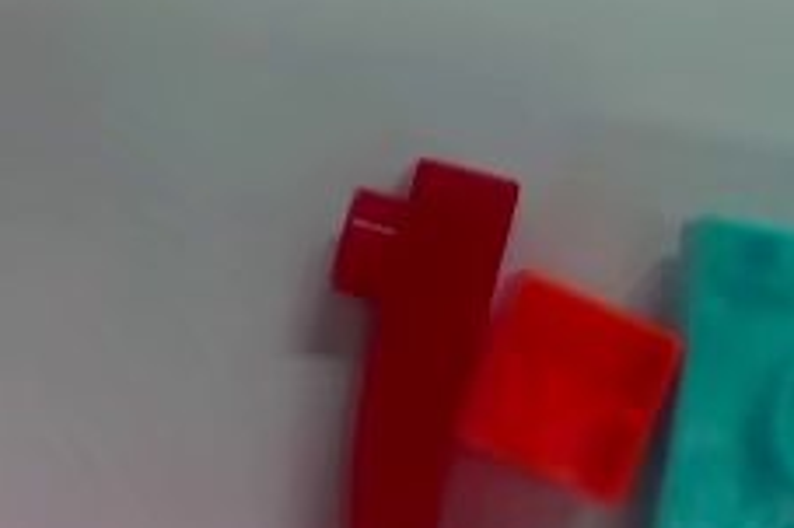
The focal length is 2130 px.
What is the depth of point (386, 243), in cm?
18.6
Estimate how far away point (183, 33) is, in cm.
19.6
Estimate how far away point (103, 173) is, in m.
0.19
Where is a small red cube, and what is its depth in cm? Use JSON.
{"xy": [575, 375], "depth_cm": 18.5}
